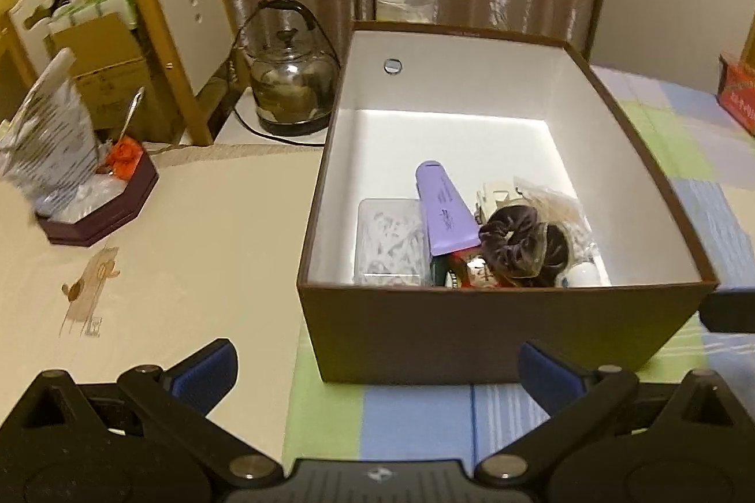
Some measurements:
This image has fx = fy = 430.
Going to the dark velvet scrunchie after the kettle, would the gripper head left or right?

Right

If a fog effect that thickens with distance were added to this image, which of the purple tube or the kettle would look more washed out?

The kettle

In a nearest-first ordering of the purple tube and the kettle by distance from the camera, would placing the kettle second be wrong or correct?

Correct

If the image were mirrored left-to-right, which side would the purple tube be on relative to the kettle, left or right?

Left

